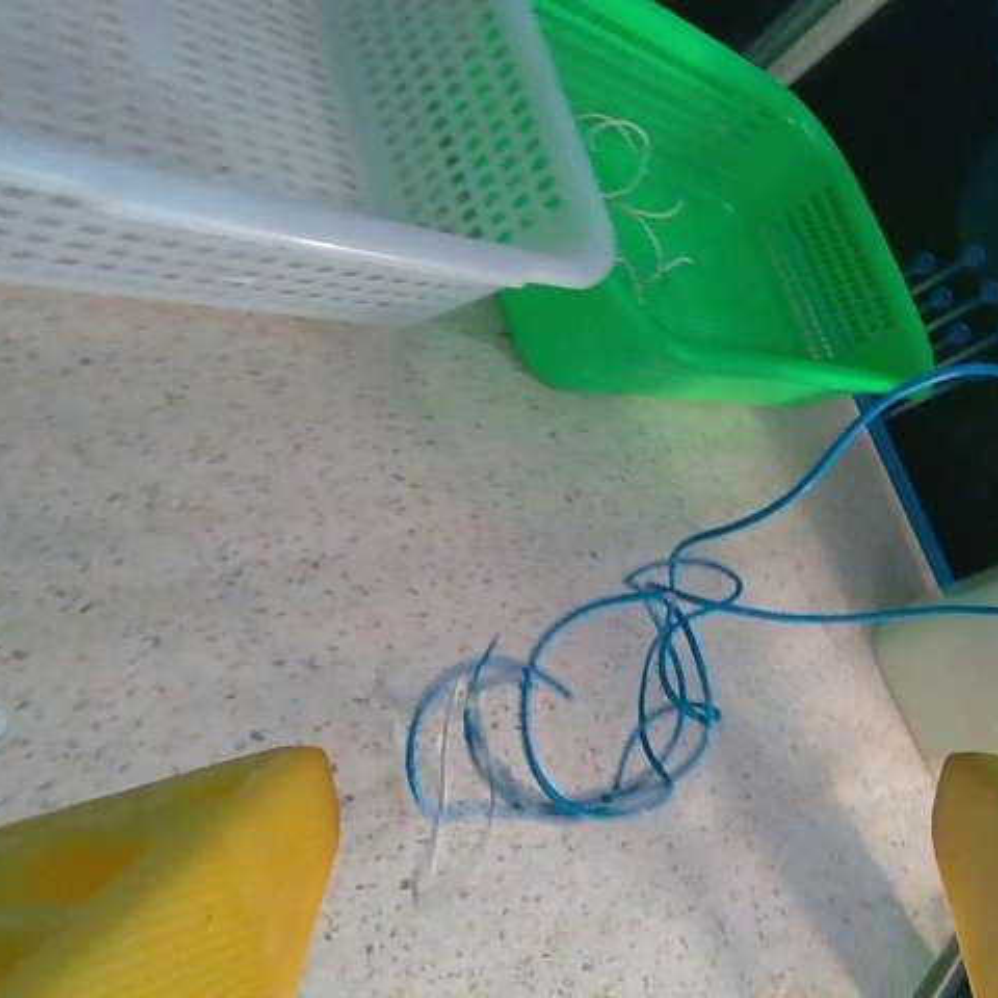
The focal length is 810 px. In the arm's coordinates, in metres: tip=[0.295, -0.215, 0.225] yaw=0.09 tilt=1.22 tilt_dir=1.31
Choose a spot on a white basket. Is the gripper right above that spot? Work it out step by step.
White basket: pixel (369, 161)
Where the gripper would land: (103, 935)
Offset right in the image: about -0.003 m
Offset up in the image: about 0.342 m
Image right, in the arm's axes = (cos(yaw), sin(yaw)) = (cos(0.09), sin(0.09)) = (0.996, 0.090)
Image up, in the arm's axes = (-sin(yaw), cos(yaw)) = (-0.090, 0.996)
Move = offset right * image right + offset up * image up = -0.003 * (0.996, 0.090) + 0.342 * (-0.090, 0.996) = (-0.034, 0.340) m
Target = tip + move = (0.295, -0.215) + (-0.034, 0.340) = (0.261, 0.125) m
Length of the move = sqrt((-0.034)^2 + 0.340^2) = 0.342 m
Lined up (within 0.02 m)? 0.342 >= 0.02, so no
